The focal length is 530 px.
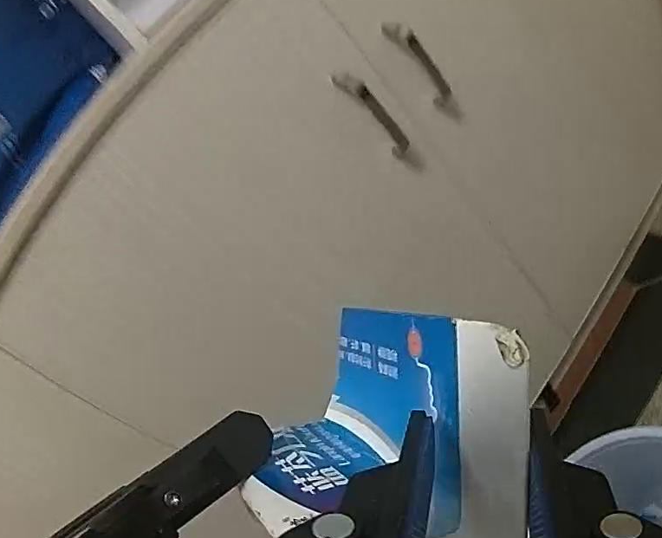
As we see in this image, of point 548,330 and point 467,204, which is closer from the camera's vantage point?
point 467,204

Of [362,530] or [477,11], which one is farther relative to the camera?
[477,11]

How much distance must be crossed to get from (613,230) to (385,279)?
43.6 cm

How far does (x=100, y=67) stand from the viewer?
51.3 centimetres

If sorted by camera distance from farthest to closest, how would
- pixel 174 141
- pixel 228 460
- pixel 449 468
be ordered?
pixel 174 141 > pixel 228 460 > pixel 449 468

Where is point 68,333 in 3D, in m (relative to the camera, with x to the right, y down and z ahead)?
(-0.213, 0.047, 0.388)

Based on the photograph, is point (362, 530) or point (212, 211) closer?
point (362, 530)

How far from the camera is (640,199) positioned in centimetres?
77.1

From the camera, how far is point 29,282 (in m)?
0.36

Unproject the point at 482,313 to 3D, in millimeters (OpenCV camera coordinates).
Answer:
(183, 54, 630)

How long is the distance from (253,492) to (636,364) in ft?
2.56

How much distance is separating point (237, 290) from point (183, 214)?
0.275 feet

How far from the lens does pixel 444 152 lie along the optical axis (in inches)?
20.99

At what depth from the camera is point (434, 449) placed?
107 millimetres

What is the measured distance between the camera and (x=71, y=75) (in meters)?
0.49

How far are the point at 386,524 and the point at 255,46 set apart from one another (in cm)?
40.1

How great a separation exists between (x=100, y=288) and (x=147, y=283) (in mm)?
40

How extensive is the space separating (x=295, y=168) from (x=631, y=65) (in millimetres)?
551

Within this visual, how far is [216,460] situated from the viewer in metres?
0.15

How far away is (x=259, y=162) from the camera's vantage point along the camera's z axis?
0.44 meters

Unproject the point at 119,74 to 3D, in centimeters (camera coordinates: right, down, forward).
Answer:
(-16.8, -14.3, 36.4)

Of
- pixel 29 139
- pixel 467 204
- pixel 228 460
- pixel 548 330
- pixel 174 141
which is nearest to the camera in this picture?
pixel 228 460

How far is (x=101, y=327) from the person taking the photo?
402 millimetres
